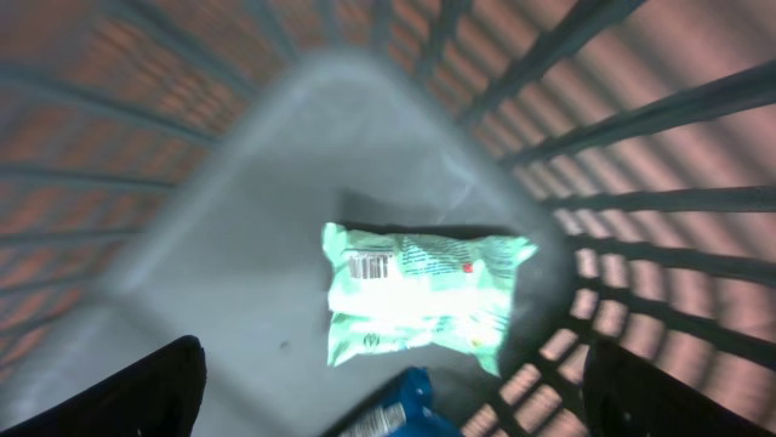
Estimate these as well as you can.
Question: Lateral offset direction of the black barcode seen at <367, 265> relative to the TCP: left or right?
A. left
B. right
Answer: A

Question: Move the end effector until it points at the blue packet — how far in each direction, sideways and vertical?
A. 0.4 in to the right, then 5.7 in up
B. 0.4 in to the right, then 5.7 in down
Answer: B

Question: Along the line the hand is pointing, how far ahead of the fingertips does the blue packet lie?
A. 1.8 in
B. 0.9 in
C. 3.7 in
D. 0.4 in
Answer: C

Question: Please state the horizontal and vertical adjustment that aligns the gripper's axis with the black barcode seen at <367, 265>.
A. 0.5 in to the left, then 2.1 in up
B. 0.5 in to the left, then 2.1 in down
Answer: B

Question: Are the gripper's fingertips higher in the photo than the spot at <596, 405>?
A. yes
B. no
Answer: A

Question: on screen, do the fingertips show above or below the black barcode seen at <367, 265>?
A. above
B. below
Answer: B

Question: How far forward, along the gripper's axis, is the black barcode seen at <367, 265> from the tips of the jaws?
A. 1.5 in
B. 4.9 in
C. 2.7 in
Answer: B

